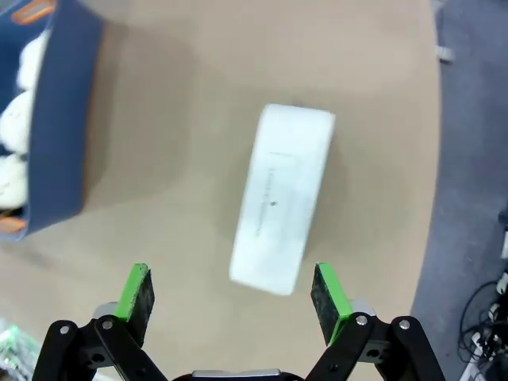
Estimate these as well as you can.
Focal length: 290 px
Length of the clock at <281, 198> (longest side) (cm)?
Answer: 12.6cm
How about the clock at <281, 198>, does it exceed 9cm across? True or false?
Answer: False
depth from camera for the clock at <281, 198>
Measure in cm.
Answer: 18.3cm
